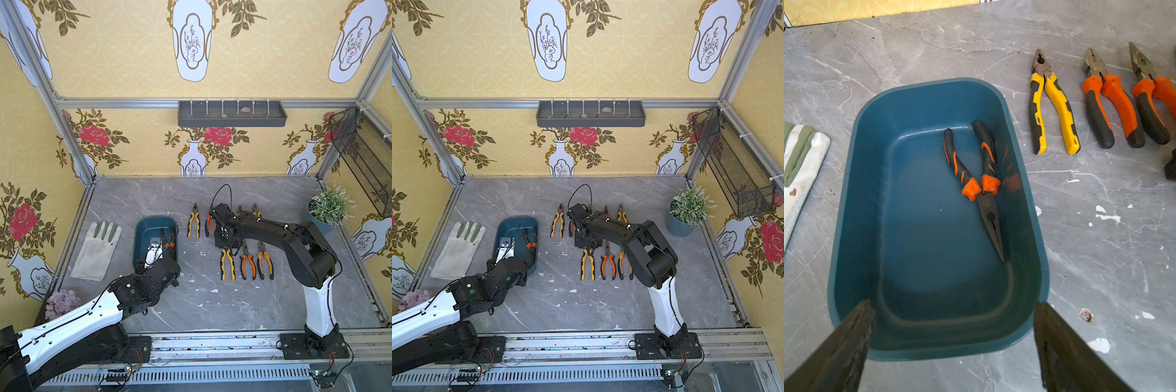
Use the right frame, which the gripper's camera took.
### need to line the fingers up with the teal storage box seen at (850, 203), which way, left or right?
left

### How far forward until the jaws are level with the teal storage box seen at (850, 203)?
11.1 centimetres

